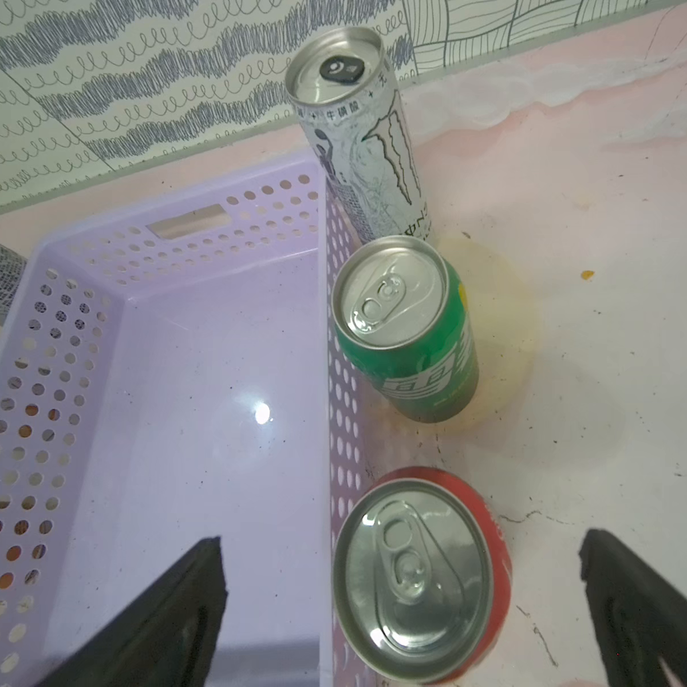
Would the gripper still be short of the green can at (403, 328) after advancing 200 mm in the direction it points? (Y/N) N
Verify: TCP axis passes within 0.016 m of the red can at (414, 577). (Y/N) N
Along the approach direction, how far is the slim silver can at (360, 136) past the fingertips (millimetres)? about 160 mm
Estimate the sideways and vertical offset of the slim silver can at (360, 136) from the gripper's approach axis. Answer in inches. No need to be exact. left by 1 in, then up by 3 in
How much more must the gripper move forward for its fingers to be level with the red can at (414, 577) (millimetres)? about 17 mm
